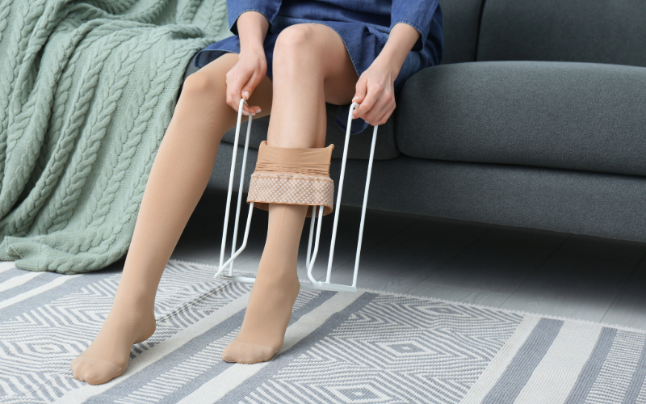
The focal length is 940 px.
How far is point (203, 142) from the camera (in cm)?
164.6
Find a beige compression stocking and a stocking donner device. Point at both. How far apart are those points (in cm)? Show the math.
Beige compression stocking: pixel (156, 234), depth ≈ 157.8 cm
Stocking donner device: pixel (313, 218), depth ≈ 164.5 cm
Gap across the image ≈ 26.6 cm
Depth gap = 164.5 - 157.8 = 6.7 cm
Distance = sqrt(gap across the image^2 + depth gap^2) = sqrt(26.6^2 + 6.7^2) = 27.4 cm
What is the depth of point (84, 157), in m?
2.127
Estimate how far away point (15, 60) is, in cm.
219.3
